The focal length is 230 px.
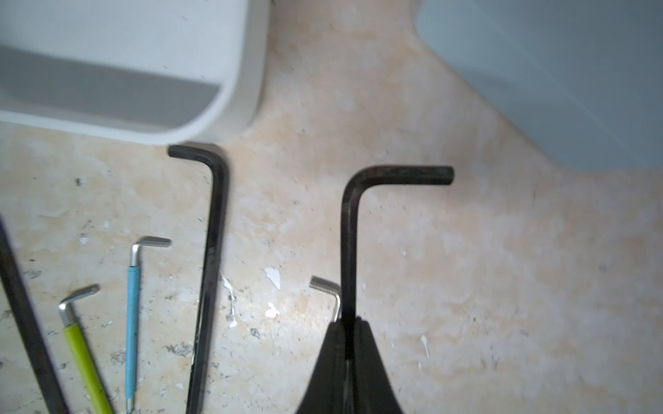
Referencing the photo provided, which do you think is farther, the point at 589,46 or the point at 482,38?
the point at 482,38

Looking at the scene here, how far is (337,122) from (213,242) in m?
0.14

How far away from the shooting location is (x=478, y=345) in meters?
0.20

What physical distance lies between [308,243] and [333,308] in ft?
0.19

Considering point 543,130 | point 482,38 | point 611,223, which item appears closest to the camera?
point 482,38

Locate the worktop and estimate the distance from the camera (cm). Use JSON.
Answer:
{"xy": [466, 286], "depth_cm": 20.1}

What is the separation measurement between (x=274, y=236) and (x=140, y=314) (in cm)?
13.3

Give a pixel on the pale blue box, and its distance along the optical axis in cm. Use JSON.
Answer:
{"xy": [557, 71], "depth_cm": 13.2}

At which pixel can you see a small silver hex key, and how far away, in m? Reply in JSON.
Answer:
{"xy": [328, 286], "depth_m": 0.199}

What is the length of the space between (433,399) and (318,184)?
205mm

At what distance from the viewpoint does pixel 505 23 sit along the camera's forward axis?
0.13 m

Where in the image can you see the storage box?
(247,71)

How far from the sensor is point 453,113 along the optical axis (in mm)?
191

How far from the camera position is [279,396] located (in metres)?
0.20

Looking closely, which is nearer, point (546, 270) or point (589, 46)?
point (589, 46)

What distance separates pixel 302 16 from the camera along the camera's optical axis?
18.4 cm

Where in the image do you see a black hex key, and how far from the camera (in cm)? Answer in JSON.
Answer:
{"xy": [346, 232], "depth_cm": 8.3}

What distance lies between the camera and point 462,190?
195mm

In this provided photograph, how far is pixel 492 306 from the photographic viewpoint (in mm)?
202

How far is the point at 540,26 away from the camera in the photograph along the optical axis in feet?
0.39

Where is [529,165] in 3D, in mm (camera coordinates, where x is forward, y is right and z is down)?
(194, 161, -30)

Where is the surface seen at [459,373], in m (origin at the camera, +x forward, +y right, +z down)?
(0.206, 0.109, 0.141)
